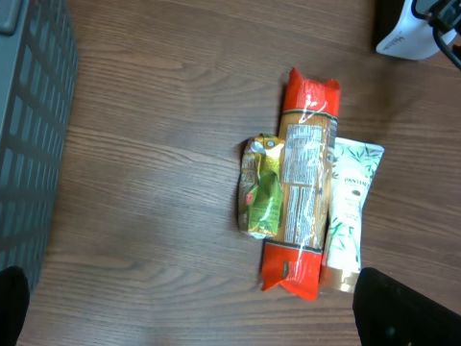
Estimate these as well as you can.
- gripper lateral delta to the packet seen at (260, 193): 3.6 inches to the right
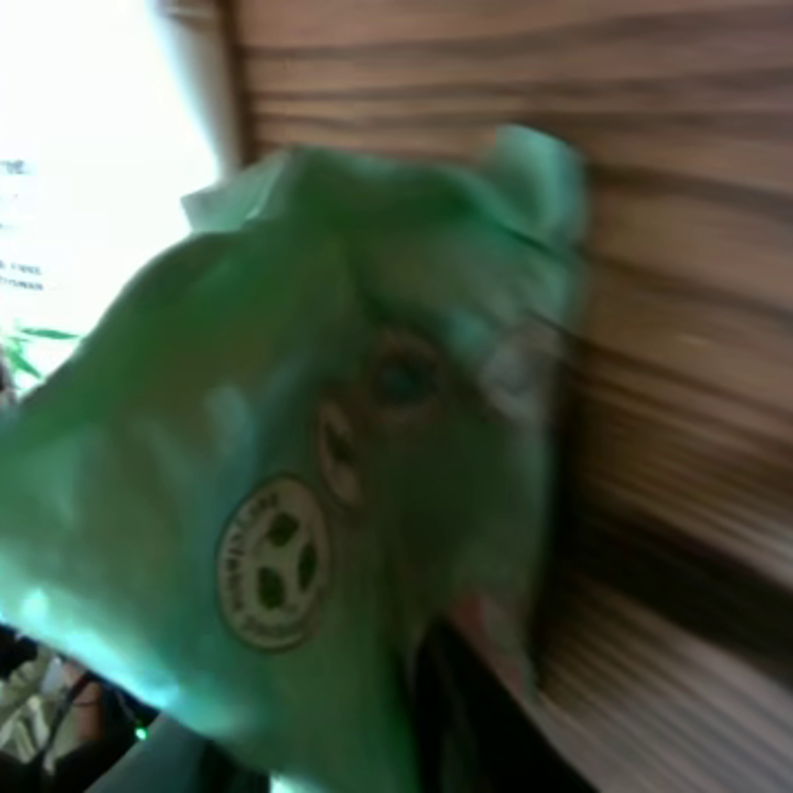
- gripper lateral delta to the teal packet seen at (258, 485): 0.3 inches to the left
